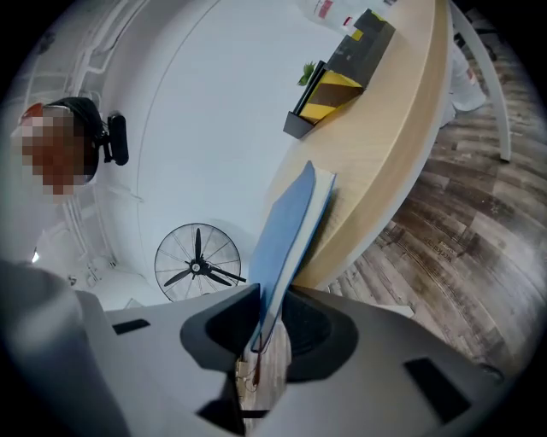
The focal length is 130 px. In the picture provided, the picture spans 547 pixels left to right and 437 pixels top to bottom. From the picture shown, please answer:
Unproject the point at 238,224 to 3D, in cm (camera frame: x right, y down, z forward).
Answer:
(-32.7, 3.4, 117.5)

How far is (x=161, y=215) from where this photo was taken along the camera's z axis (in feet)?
3.742

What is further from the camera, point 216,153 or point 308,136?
point 216,153

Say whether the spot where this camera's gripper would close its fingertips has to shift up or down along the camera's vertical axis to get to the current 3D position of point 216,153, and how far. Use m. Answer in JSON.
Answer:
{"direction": "up", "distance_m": 0.586}

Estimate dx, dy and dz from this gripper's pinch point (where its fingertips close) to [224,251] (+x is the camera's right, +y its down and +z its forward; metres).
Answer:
(-0.420, 0.210, 0.969)

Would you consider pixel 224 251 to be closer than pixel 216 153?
No

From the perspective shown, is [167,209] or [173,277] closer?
[173,277]

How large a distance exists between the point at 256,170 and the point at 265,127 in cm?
32.6

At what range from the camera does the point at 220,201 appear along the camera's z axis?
107.5 centimetres

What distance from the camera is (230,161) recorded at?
0.930m

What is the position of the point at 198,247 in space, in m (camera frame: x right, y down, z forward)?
(-0.628, 0.218, 0.995)

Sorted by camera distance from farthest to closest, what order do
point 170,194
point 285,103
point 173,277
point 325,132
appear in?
point 170,194 → point 173,277 → point 285,103 → point 325,132

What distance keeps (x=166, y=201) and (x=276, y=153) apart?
114.4 centimetres

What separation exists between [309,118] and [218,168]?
890mm

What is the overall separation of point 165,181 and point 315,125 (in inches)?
52.48

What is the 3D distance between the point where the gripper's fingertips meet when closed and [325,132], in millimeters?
231

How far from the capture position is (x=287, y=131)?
18.40 inches

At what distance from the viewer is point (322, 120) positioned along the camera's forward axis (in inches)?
8.74

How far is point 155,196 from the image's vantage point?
1047 millimetres

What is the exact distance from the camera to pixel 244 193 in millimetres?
1044

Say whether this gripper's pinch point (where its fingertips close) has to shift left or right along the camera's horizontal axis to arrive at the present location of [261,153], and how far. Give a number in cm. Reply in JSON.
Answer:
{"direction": "left", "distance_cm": 7.8}

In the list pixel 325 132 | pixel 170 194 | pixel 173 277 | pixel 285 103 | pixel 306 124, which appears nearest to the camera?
pixel 325 132

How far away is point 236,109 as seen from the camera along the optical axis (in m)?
0.754

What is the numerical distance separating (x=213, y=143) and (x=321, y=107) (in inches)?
37.95

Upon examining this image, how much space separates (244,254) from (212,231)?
440 millimetres

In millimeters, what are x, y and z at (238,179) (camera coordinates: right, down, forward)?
(-276, -334, 993)

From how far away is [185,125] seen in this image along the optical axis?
0.780m
